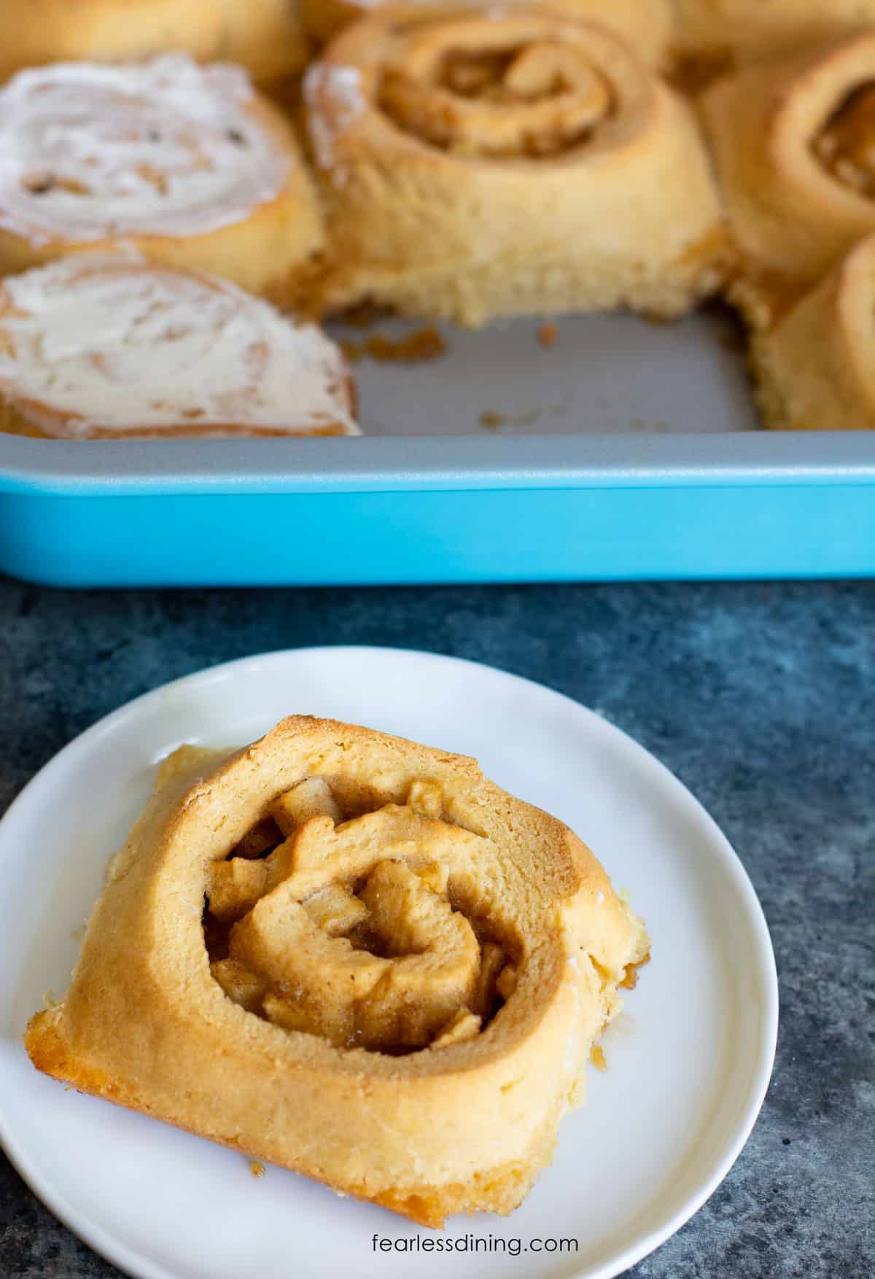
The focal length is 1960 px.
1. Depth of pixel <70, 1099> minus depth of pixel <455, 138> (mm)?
-138 mm.
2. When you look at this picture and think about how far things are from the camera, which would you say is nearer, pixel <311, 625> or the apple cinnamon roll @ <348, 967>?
The apple cinnamon roll @ <348, 967>.
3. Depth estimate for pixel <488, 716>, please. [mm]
357 mm.
